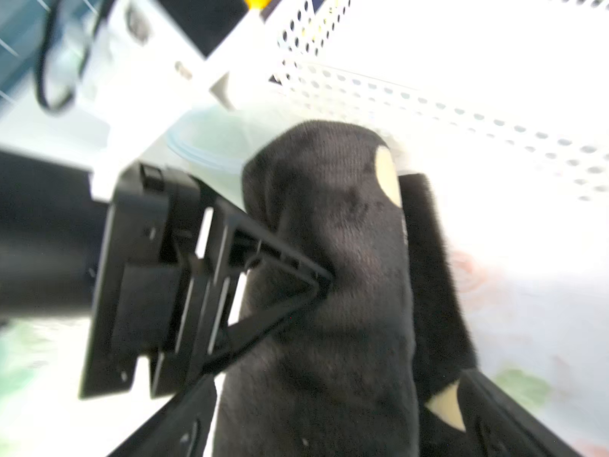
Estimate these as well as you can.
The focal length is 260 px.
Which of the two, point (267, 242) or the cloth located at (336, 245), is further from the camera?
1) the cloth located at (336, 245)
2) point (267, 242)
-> 1
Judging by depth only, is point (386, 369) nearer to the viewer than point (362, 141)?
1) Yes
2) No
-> 1
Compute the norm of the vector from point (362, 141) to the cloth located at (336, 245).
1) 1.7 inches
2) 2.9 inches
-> 2
